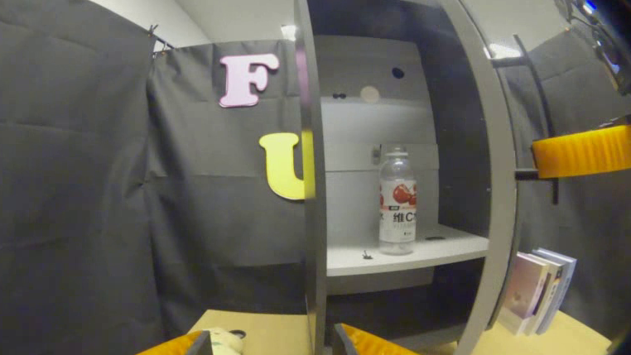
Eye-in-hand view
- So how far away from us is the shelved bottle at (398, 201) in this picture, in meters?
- 0.432 meters
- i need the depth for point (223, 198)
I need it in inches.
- 37.8 inches
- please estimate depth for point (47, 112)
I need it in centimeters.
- 47.3 centimeters
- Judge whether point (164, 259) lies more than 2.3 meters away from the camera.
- no
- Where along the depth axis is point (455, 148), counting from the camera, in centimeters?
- 61.3 centimeters
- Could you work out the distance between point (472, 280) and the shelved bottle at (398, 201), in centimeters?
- 31.7 centimeters
